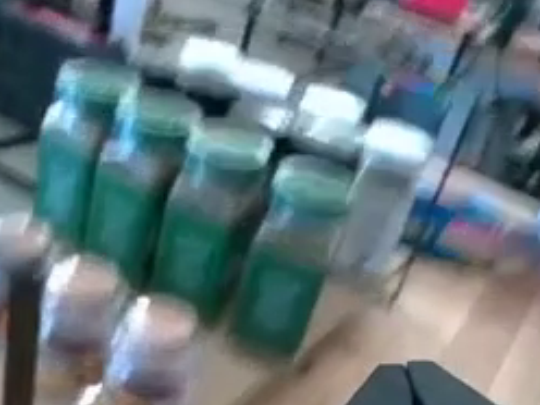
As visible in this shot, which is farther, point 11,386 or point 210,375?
point 210,375

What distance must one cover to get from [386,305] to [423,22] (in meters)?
1.76

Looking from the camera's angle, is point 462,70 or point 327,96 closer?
point 327,96

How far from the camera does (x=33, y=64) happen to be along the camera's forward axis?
8.455 feet

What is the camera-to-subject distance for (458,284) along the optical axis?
64.4 cm

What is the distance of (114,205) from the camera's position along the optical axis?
0.41 m

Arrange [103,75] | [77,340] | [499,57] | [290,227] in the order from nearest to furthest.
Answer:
[77,340] → [290,227] → [103,75] → [499,57]

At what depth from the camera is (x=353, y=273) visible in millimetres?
507

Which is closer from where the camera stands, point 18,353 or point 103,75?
point 18,353

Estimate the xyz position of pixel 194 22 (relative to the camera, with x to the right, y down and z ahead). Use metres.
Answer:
(-0.364, -0.889, 3.677)

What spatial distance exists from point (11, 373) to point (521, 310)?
0.53 metres

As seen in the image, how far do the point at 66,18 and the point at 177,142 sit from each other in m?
2.38

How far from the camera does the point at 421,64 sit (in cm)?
224.1

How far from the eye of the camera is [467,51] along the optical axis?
2123mm

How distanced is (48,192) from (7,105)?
2.48 metres

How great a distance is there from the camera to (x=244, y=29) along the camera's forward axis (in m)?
3.70

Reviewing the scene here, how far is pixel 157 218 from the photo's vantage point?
0.40 meters

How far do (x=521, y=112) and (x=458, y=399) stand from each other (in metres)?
2.39

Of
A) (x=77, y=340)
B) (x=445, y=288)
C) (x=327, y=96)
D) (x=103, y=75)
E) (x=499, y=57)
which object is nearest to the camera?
(x=77, y=340)

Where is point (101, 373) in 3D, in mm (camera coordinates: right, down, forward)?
(-78, 80, 329)

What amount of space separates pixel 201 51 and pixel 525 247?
361mm

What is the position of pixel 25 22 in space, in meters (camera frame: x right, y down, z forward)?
(-0.828, -0.606, 2.556)

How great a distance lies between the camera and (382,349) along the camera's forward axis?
1.693ft
